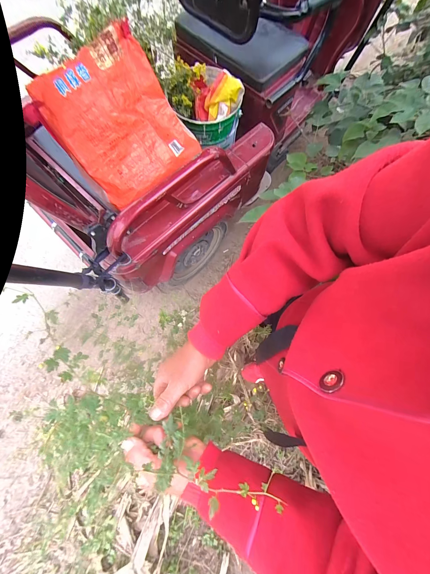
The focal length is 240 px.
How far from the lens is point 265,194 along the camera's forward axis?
496mm

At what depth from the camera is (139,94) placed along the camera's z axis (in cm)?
67.2

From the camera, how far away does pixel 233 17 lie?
2.467 ft

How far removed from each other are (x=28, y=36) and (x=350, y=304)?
1170 millimetres

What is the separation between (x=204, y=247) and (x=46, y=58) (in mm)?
828

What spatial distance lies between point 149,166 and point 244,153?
1.148 feet

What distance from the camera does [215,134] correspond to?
3.039ft

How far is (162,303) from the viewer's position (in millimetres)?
1330

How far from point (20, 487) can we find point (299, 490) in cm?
137.3

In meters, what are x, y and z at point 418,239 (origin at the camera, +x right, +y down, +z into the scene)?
(0.155, -0.036, 0.184)

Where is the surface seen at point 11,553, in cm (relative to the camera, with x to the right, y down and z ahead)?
(-83.1, 108.3, 98.7)

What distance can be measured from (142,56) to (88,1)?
0.349m

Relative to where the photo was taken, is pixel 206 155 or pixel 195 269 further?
pixel 195 269

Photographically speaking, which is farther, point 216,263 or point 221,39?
point 216,263

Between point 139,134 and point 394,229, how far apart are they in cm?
71.2

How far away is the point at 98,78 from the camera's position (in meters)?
0.587

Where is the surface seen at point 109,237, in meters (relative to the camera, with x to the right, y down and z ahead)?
(-0.273, -0.129, 0.630)

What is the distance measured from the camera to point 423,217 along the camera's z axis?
0.193 meters

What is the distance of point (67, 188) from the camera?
87.2 cm

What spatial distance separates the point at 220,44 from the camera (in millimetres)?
882

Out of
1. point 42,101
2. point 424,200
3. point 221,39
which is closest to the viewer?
point 424,200

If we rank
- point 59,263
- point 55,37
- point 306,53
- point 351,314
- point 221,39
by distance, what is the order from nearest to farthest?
point 351,314 < point 55,37 < point 221,39 < point 306,53 < point 59,263

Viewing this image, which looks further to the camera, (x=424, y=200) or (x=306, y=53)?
(x=306, y=53)
